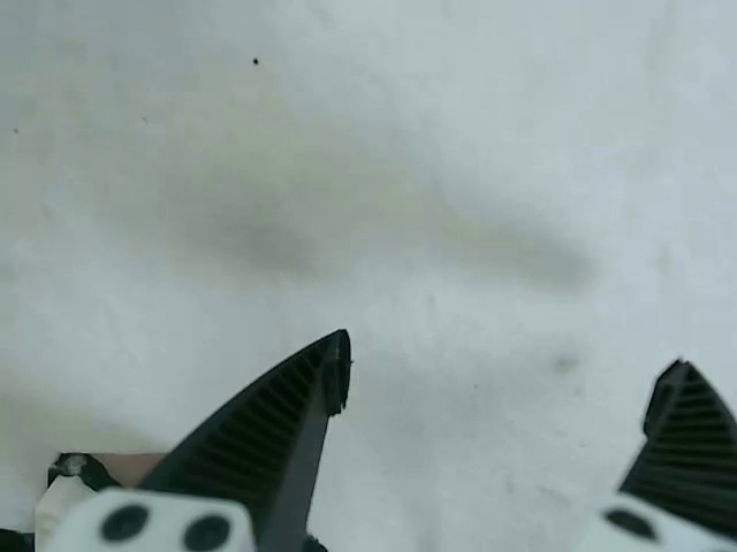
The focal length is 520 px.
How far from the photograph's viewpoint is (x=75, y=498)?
20.1 centimetres

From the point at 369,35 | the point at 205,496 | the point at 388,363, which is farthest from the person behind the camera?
the point at 388,363

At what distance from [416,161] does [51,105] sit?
91 mm

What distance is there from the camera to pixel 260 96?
12.0 cm

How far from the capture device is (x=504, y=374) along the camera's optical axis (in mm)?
152

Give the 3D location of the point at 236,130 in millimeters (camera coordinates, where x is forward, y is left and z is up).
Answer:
(125, 34, 35)

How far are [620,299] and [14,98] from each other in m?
0.161

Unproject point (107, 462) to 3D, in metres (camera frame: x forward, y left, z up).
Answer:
(0.202, 0.105, -0.072)

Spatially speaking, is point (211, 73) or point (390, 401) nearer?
point (211, 73)

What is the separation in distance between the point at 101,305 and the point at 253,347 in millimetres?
48

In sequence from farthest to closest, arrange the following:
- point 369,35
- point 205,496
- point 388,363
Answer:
point 388,363 → point 369,35 → point 205,496

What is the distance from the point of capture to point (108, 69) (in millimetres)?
122

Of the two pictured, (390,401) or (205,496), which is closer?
(205,496)

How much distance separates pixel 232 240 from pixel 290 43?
0.177ft

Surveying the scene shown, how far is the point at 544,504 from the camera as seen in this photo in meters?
0.180

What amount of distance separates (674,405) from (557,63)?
7.2 cm

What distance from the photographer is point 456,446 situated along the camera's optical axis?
0.560 feet

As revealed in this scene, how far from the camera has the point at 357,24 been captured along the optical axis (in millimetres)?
109

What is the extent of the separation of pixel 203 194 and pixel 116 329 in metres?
0.060

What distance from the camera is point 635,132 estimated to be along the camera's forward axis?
0.113 meters

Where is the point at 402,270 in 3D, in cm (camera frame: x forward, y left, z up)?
(13.9, -0.6, 0.2)

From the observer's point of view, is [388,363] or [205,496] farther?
[388,363]

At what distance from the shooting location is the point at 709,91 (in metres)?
0.106
